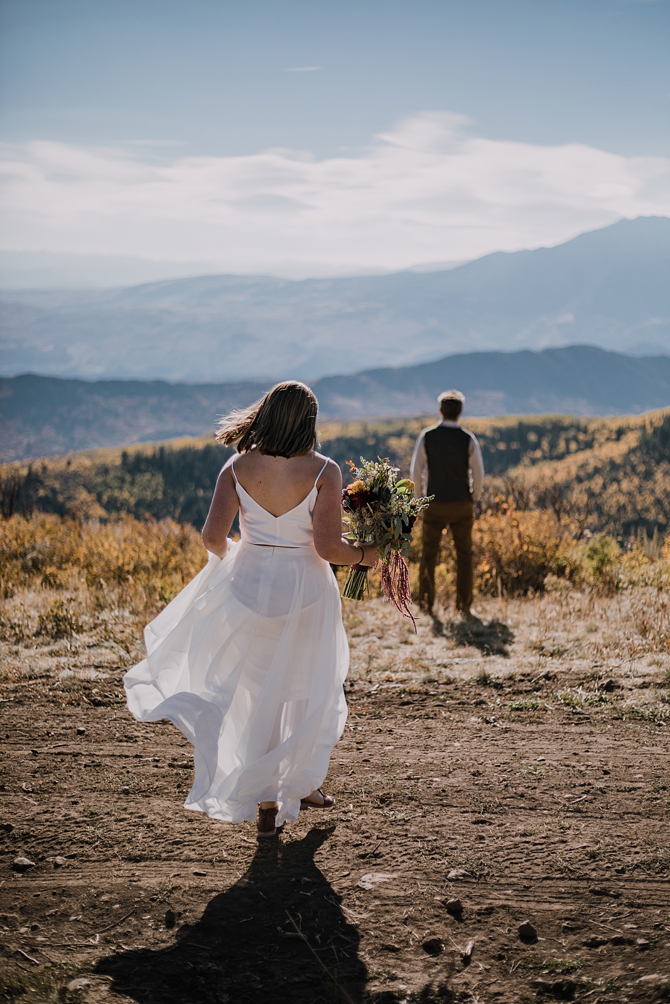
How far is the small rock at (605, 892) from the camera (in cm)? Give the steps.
Opposite edges: (588, 890), (620, 894)
Physical span: about 12.1 cm
Span in pixels = sqrt((620 - 588)^2 + (894 - 890)^2) = 32 px
Focal length: about 740 px
Depth = focal length * physical span / span in pixels = 740 * 12.1 / 32 = 279.8 cm
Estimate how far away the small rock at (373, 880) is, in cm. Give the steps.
Opposite edges: (356, 884), (396, 876)
Physical span: about 15.9 cm
Span in pixels = sqrt((396 - 356)^2 + (884 - 876)^2) = 41 px
Depth = focal length * physical span / span in pixels = 740 * 15.9 / 41 = 287.0 cm
